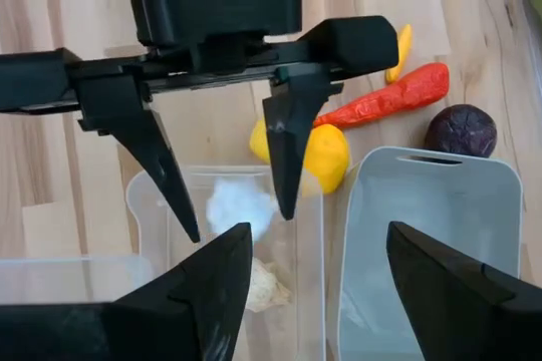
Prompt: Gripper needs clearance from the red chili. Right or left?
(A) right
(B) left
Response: B

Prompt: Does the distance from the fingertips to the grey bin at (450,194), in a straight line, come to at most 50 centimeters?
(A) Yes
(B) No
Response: A

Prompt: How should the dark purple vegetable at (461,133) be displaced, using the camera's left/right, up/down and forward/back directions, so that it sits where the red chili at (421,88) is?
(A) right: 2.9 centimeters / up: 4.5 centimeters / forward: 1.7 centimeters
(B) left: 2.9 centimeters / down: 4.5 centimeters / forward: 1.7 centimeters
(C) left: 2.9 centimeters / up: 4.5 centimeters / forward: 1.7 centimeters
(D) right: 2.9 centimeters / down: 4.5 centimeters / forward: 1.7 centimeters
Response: C

